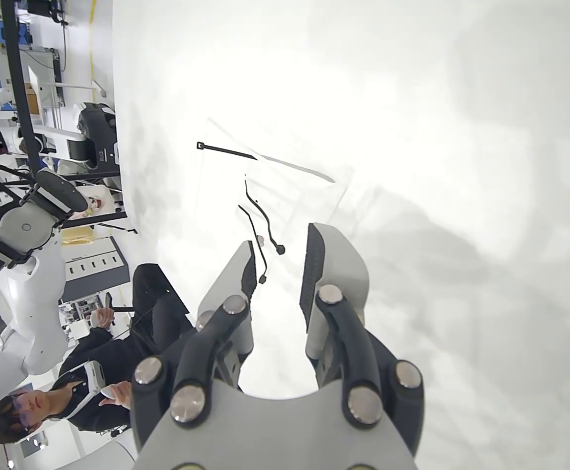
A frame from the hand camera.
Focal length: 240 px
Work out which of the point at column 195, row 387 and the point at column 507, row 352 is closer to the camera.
point at column 195, row 387
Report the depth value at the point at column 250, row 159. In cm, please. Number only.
20
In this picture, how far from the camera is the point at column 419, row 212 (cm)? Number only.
12
